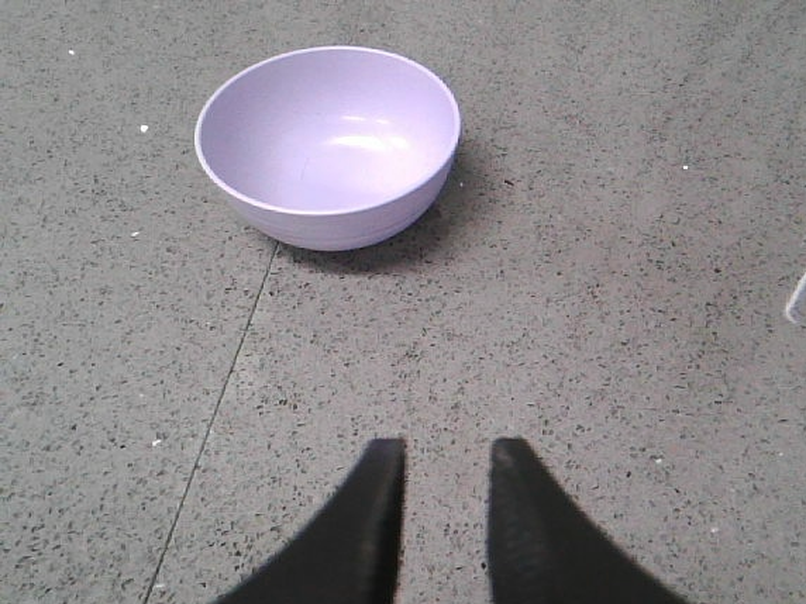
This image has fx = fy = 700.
Distance from the claw tips to the bowl is estimated at 32.4 cm.
